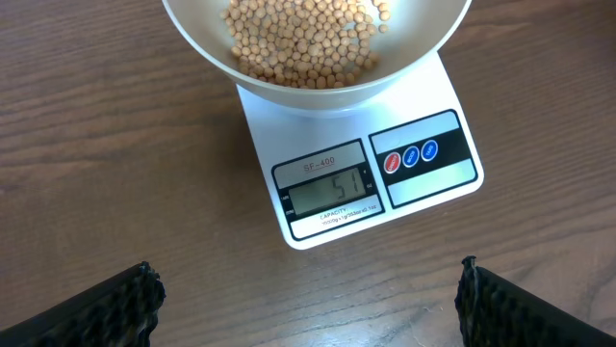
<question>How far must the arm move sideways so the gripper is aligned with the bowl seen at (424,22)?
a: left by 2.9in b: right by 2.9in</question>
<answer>b</answer>
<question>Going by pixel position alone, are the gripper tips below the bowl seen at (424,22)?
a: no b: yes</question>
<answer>b</answer>
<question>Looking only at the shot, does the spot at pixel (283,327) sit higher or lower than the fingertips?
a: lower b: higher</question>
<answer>a</answer>
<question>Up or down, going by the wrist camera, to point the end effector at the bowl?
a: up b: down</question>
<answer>a</answer>
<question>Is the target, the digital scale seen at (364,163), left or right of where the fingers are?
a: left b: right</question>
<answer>b</answer>
